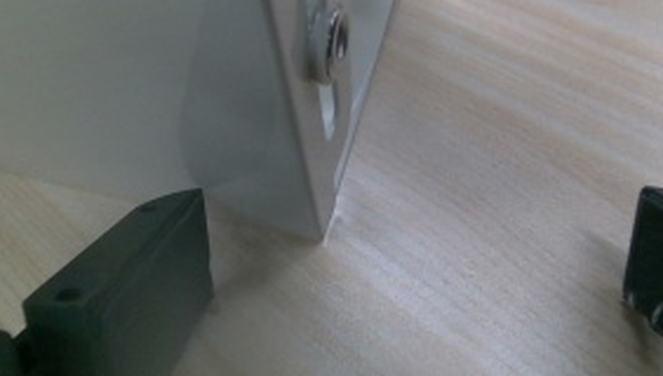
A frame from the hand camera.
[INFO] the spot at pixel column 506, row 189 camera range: 0.11 metres
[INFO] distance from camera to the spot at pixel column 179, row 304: 0.08 metres
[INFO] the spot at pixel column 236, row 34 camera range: 0.06 metres
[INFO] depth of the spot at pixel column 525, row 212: 0.11 metres
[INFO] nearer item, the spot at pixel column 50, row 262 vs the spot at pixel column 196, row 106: the spot at pixel column 196, row 106
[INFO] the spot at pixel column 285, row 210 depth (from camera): 0.10 metres
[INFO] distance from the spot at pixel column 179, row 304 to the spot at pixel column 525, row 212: 0.07 metres
